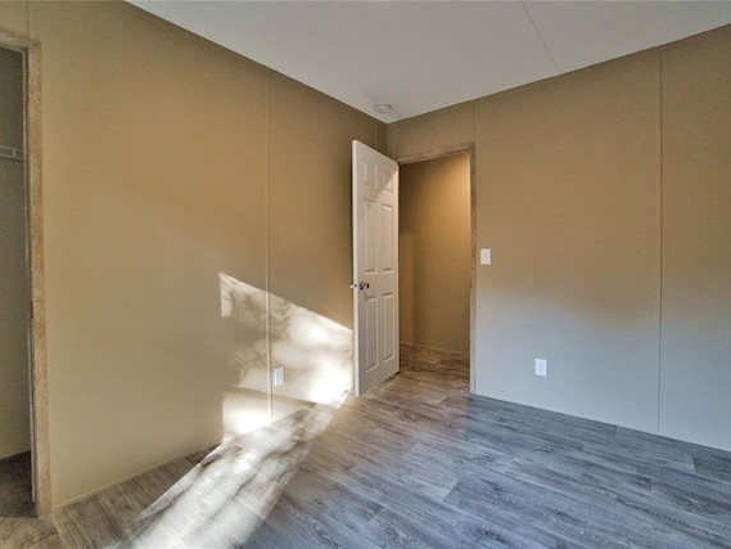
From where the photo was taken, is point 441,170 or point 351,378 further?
point 441,170

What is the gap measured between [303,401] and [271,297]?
0.85 meters

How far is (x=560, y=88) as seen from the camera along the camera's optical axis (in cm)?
256

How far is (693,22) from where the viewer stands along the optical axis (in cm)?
195

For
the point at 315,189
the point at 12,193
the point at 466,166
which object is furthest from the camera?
the point at 466,166

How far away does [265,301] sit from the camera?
2.47m

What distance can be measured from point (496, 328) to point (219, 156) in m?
2.35

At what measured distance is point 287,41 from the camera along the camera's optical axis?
215 centimetres

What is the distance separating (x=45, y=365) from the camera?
1.62m

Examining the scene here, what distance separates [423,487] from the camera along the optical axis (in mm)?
1797

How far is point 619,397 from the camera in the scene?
2402mm

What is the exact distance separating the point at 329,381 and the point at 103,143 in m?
2.13

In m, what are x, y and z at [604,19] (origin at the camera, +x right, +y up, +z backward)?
(1.27, 1.35, -1.93)

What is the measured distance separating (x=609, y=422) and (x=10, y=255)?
12.5ft

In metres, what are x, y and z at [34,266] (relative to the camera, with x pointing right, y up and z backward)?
(-1.42, 0.03, -1.58)

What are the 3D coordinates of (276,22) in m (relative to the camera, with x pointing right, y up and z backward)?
(-0.48, 1.36, -1.98)

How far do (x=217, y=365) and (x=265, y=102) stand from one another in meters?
1.73

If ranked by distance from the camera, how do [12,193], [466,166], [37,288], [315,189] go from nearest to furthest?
[37,288] < [12,193] < [315,189] < [466,166]

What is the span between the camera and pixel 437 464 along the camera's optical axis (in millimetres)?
1998

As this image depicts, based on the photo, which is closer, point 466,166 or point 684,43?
point 684,43

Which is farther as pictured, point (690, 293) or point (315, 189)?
point (315, 189)

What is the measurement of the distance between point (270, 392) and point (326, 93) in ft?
7.45

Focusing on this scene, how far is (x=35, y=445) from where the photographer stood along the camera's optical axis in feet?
5.30
